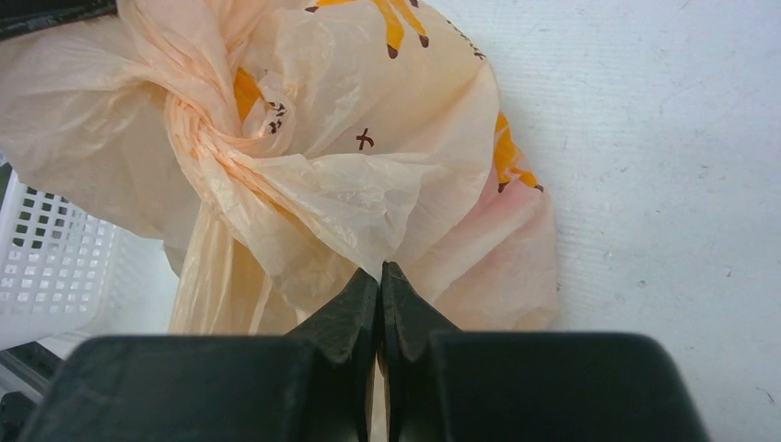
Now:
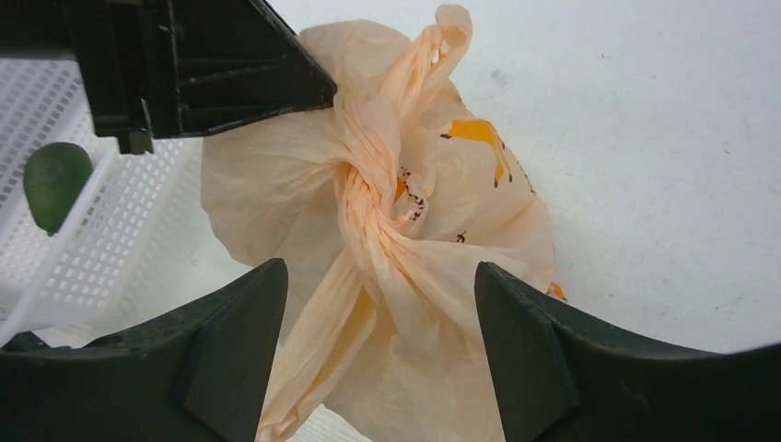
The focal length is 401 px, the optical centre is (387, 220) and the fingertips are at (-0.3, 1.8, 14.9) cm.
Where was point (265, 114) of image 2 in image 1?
[3, 31]
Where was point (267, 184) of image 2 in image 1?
[56, 134]
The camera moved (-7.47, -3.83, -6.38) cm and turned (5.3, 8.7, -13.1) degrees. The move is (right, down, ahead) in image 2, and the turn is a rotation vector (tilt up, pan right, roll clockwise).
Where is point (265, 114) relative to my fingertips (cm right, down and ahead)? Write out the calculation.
Same point in image 1: (3, 31)
Lens distortion: too large to triangulate
Depth ≈ 17.8 cm
Right of the camera = (x − centre x) × depth ÷ focal length = (265 − 387) × 17.8 ÷ 401 = -5.4 cm
Down from the camera = (y − centre y) × depth ÷ focal length = (114 − 220) × 17.8 ÷ 401 = -4.7 cm
Offset = (right, down, depth) − fingertips = (-5.4, -4.7, 17.8) − (-0.3, 1.8, 14.9) = (-5.1, -6.5, 2.9) cm
Between the fingers? no
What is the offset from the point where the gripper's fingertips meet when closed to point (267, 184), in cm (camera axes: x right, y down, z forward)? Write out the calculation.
Same point in image 1: (56, 134)
Lens distortion: small
With the camera's turn undone = (56, 134) rotated by (-5.3, -8.7, 13.1) degrees = (-21, 74)
Shift in x = -21 − 267 = -288 px
Pixels from centre = -21 − 387 = -408 px
Depth = (focal length × move right − pixels from centre × move ahead) ÷ shift = (401 × (-7.47) − (-408) × (-6.38)) ÷ (-288) = (-2995.47 − 2603.04) ÷ (-288) = -5598.51 ÷ (-288) = 19.4 cm
Right of the camera = (x − centre x) × depth ÷ focal length = (267 − 387) × 19.4 ÷ 401 = -5.8 cm
Down from the camera = (y − centre y) × depth ÷ focal length = (184 − 220) × 19.4 ÷ 401 = -1.7 cm
Offset = (right, down, depth) − fingertips = (-5.8, -1.7, 19.4) − (-0.3, 1.8, 14.9) = (-5.5, -3.5, 4.5) cm
Between the fingers? no
